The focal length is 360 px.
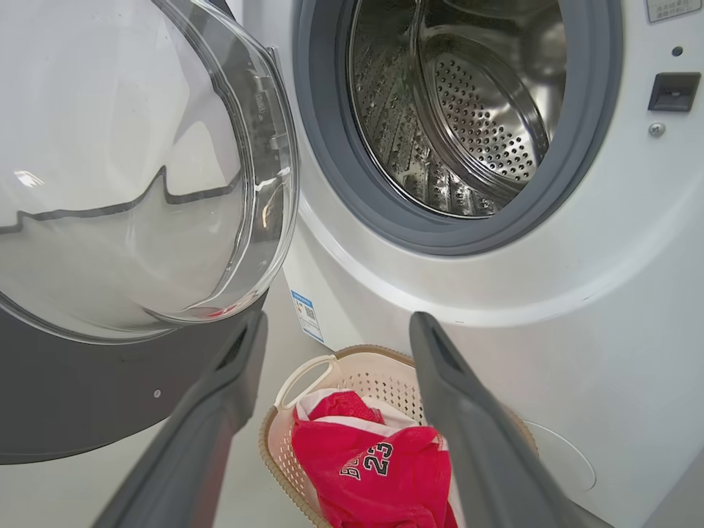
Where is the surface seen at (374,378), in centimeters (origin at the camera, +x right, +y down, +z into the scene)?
(3.2, 17.5, 55.7)

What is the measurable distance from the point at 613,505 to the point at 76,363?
0.53 m

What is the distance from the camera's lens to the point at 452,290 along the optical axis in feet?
1.40

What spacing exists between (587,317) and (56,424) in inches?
16.26

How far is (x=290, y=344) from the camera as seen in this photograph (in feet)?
2.55

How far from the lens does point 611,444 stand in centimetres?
35.5

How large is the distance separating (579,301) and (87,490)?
0.73 metres

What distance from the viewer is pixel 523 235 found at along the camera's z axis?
13.29 inches

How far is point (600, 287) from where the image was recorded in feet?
0.96

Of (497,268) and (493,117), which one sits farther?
(493,117)

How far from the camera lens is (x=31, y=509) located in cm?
51.7

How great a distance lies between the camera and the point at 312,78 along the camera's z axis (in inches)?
16.90

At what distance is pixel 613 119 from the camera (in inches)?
9.73

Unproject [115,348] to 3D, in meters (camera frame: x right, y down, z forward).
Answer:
(-0.183, 0.066, 0.264)

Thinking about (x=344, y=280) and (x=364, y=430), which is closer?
(x=364, y=430)

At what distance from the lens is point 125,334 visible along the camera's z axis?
26.6cm

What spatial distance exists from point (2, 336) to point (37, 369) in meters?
0.03

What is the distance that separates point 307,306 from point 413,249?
1.030ft

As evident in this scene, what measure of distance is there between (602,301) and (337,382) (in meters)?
0.36

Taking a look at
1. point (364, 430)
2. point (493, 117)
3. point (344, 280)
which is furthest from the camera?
point (493, 117)

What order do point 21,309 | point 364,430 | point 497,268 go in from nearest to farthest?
point 21,309
point 497,268
point 364,430

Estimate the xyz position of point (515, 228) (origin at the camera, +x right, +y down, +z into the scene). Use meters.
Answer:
(0.145, -0.032, 0.334)
